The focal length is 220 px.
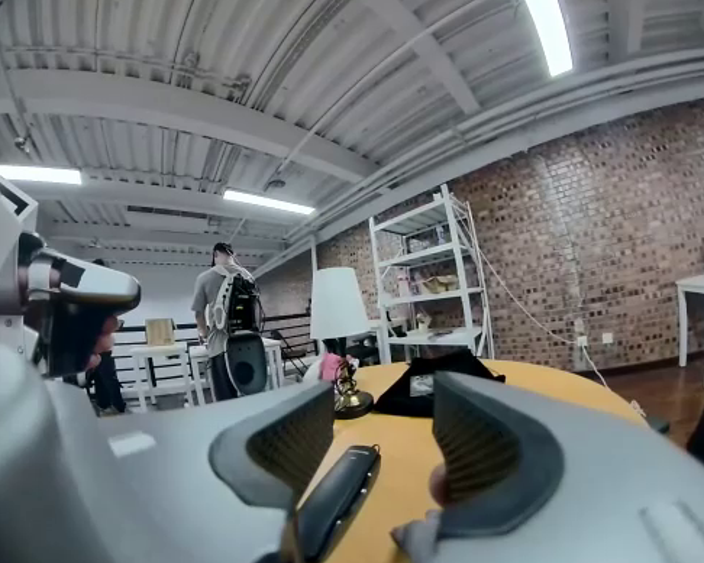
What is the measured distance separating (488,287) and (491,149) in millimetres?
1665

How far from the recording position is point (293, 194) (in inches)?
148.04

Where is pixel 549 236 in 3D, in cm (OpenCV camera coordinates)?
(199.2, -44.8, 164.5)

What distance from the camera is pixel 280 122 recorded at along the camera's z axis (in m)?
2.02

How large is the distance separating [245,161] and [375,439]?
343.4 cm

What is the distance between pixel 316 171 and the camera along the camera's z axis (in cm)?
309.5

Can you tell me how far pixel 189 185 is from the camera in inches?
118.77

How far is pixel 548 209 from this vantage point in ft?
5.36

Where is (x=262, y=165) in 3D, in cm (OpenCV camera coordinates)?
(-133.1, -166.0, 286.4)

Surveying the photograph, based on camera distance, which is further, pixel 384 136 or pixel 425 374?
pixel 384 136

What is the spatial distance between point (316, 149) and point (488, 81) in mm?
2056

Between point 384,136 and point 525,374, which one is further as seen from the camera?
point 384,136

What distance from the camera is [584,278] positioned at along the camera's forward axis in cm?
139.6

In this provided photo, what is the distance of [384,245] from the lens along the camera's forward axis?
11.088 ft

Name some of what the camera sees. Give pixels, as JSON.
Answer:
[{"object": "handset", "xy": [336, 500]}]

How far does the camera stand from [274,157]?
2.69 metres

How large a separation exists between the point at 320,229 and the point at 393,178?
2.38m

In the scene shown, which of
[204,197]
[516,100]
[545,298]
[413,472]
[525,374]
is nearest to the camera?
[413,472]
